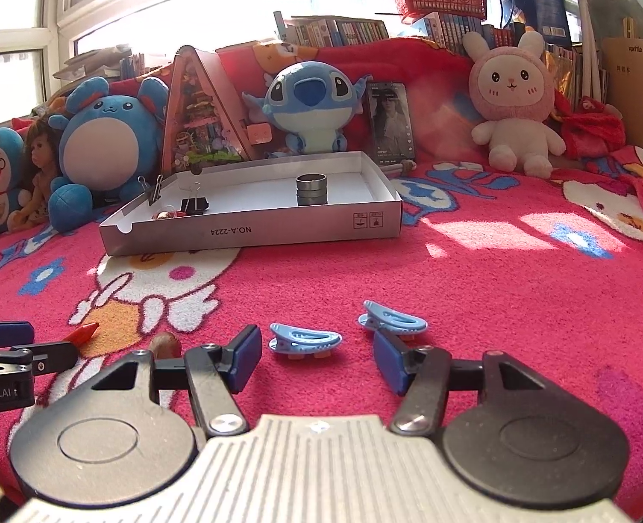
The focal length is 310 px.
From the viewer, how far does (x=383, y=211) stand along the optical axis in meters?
0.268

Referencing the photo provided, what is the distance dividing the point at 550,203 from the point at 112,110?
0.677 m

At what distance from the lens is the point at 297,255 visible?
26.4 cm

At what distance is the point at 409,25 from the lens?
20.93 inches

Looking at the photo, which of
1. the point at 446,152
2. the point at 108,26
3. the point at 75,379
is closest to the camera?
the point at 75,379

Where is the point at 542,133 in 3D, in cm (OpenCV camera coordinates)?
(38.3, -21.8, 42.0)

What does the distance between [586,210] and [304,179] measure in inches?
14.33

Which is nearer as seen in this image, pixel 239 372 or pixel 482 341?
pixel 239 372

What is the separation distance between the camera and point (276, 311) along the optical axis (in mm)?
205

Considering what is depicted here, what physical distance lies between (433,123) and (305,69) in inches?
10.08

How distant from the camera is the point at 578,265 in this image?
0.210 meters

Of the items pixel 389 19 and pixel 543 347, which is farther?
pixel 389 19

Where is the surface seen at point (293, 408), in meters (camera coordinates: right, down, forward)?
(-0.013, 0.069, 0.138)

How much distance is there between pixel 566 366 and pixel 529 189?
13.02 inches

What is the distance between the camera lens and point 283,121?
0.460 m

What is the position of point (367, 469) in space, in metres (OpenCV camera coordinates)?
(0.008, 0.034, 0.044)

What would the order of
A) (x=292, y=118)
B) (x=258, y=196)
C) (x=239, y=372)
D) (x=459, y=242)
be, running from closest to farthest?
(x=239, y=372) < (x=459, y=242) < (x=258, y=196) < (x=292, y=118)

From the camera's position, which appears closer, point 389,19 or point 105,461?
point 105,461

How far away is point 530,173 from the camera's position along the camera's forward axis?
421mm

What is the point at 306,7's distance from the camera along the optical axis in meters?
0.617

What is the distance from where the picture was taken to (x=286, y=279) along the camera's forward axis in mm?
237

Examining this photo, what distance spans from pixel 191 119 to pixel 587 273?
1.866 ft

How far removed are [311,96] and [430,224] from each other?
27.2 cm
